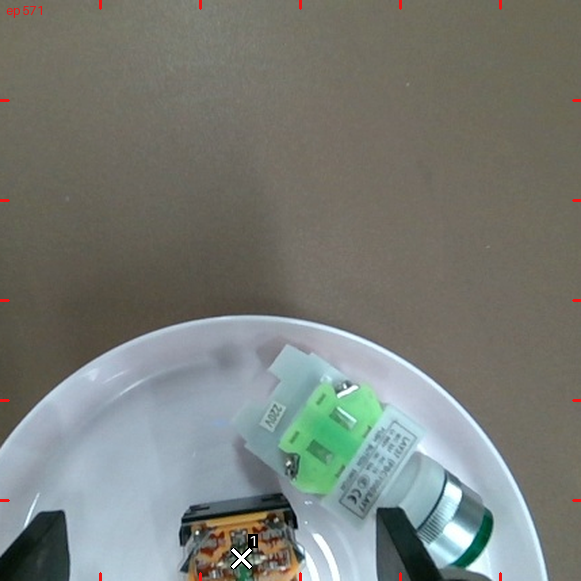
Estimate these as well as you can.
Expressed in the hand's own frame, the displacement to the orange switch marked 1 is 6mm right, 5mm down and 14mm back.
